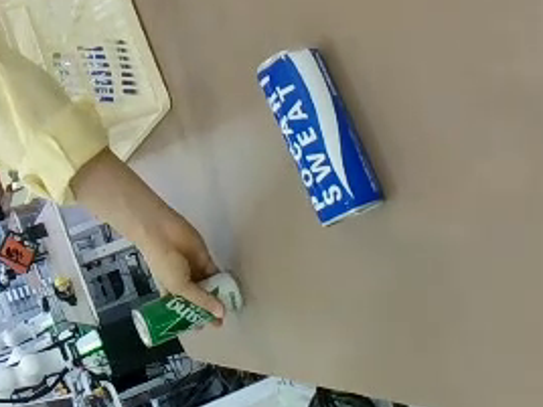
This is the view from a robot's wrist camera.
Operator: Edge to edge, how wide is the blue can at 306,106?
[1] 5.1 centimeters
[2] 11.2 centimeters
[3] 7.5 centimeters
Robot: [1]
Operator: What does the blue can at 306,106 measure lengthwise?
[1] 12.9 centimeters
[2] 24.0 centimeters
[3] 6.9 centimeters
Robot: [1]
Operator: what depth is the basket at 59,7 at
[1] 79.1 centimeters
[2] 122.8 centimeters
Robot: [1]
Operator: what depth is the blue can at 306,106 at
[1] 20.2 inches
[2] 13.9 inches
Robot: [1]
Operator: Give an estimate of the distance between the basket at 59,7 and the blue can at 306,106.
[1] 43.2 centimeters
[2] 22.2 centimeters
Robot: [1]
